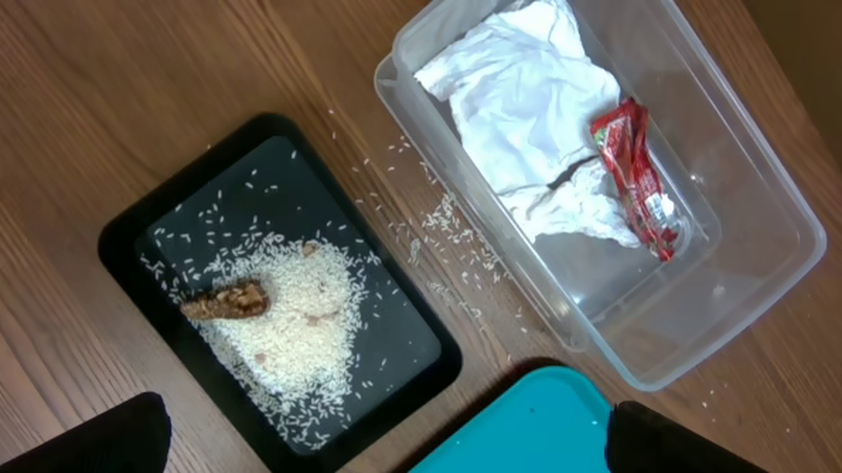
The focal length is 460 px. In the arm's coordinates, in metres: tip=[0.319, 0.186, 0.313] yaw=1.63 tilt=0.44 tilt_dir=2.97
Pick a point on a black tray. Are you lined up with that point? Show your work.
Black tray: at (265, 156)
Where the gripper would land: (352, 284)
Error right in the image ≈ -0.076 m
Error up in the image ≈ 0.110 m
Image right, in the arm's axes = (cos(yaw), sin(yaw)) = (cos(1.63), sin(1.63)) = (-0.059, 0.998)
Image up, in the arm's axes = (-sin(yaw), cos(yaw)) = (-0.998, -0.059)
Move = error right · image right + error up · image up = -0.076 · (-0.059, 0.998) + 0.110 · (-0.998, -0.059) = (-0.105, -0.082) m
New position = tip + move = (0.319, 0.186) + (-0.105, -0.082) = (0.214, 0.104) m
Length of the move = √((-0.105)² + (-0.082)²) = 0.133 m
Lined up (within 0.02 m)? 0.133 ≥ 0.02, so no
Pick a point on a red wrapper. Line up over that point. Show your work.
Red wrapper: at (620, 128)
Where the gripper would land: (352, 284)
Error right in the image ≈ 0.220 m
Error up in the image ≈ 0.135 m
Image right, in the arm's axes = (cos(yaw), sin(yaw)) = (cos(1.63), sin(1.63)) = (-0.059, 0.998)
Image up, in the arm's axes = (-sin(yaw), cos(yaw)) = (-0.998, -0.059)
Move = error right · image right + error up · image up = 0.220 · (-0.059, 0.998) + 0.135 · (-0.998, -0.059) = (-0.148, 0.212) m
New position = tip + move = (0.319, 0.186) + (-0.148, 0.212) = (0.171, 0.398) m
Length of the move = √((-0.148)² + 0.212²) = 0.259 m
Lined up before moving (within 0.02 m)? 0.259 ≥ 0.02, so no
